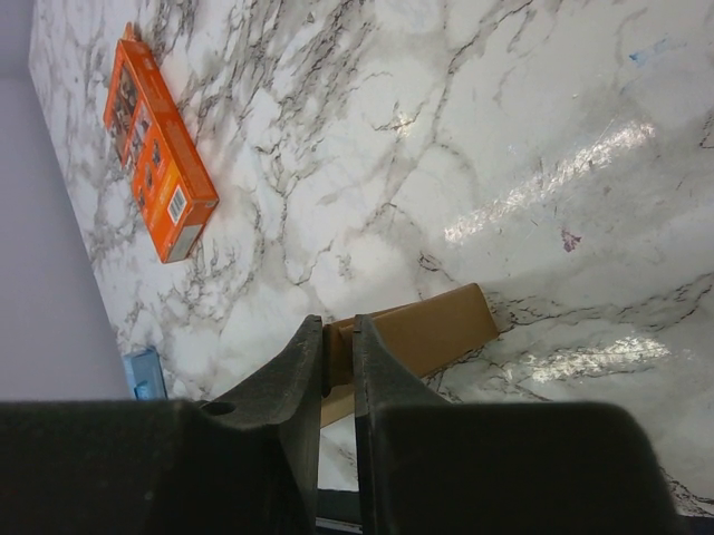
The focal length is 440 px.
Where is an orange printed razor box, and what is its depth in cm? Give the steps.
Position in the image: (174, 192)
Edge pixels: (116, 51), (195, 242)
Size in the image = √((195 − 116)² + (242 − 51)²) = 207 px
Actual size ≈ 18.3 cm
Distance = focal length × actual size / size in the image = 440 × 18.3 / 207 = 38.9 cm
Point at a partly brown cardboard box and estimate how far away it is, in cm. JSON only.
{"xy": [427, 333], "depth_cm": 16.9}
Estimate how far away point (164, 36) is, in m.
0.367
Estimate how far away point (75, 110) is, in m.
0.588
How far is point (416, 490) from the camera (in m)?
0.031
